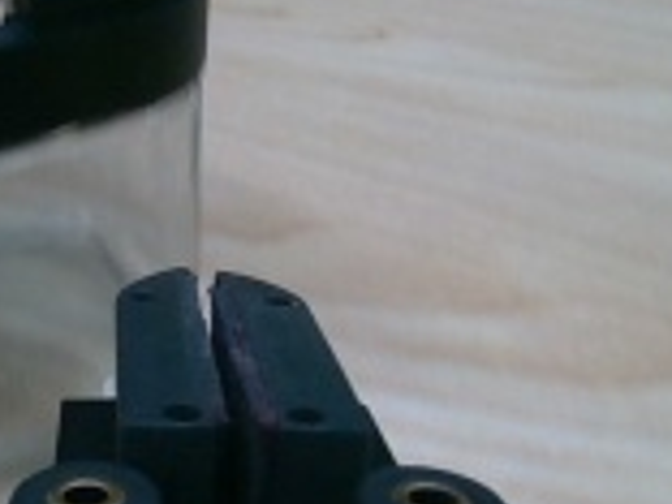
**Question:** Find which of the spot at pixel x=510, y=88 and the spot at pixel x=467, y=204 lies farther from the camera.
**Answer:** the spot at pixel x=510, y=88

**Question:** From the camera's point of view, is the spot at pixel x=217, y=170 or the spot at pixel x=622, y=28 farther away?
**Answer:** the spot at pixel x=622, y=28

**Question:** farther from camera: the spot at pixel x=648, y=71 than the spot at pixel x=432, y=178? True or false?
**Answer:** true

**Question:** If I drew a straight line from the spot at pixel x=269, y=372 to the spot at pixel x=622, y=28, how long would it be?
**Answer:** 0.252 m

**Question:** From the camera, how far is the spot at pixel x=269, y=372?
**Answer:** 0.086 m

